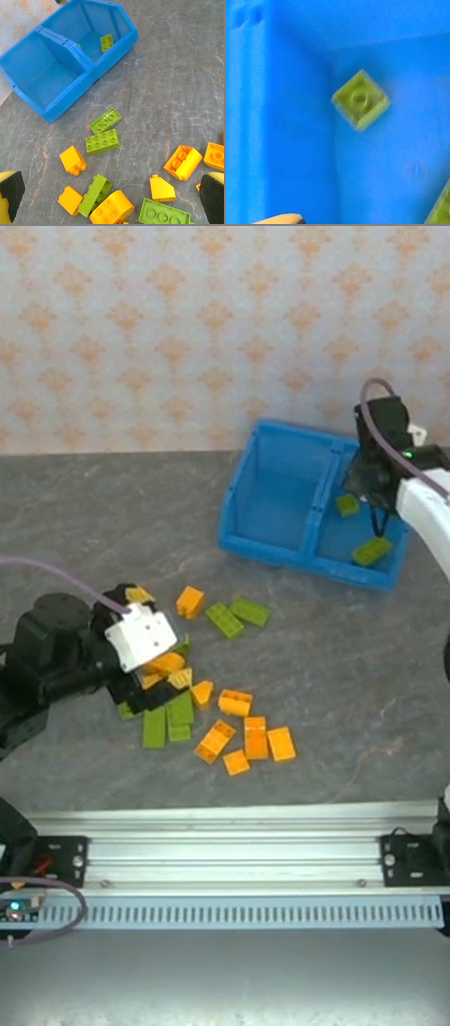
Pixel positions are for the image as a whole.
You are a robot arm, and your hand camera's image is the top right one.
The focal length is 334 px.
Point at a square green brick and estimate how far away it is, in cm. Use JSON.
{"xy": [360, 100], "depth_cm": 25.7}
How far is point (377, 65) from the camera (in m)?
0.281
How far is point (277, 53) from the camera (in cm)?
19.2
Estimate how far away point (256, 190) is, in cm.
16.1
